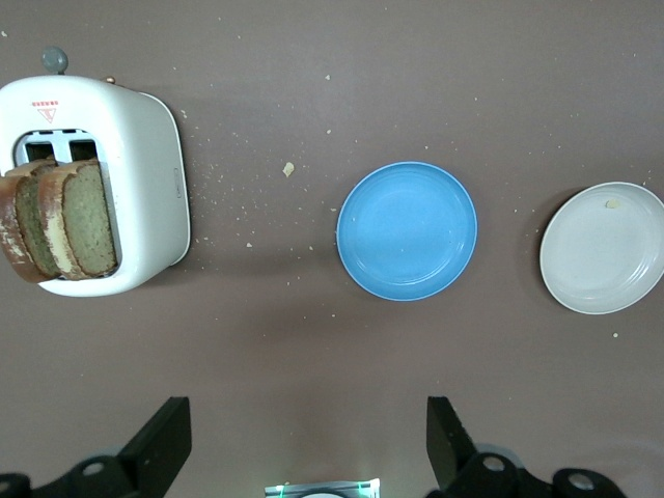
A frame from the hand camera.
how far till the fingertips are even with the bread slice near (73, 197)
about 196 millimeters
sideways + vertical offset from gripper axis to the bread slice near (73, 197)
left by 221 millimeters; up by 95 millimeters
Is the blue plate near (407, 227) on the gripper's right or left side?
right
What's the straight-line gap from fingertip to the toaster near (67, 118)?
about 383 millimeters
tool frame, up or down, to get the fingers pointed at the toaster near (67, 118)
up
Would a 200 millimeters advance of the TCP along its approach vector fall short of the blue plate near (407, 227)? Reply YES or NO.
YES
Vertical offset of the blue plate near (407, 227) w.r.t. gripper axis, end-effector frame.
up by 63 millimeters
